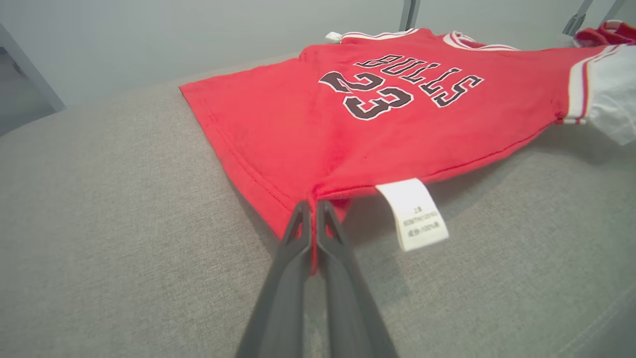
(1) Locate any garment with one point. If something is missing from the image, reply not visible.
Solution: (x=298, y=134)
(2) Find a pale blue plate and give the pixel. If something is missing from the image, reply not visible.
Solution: not visible
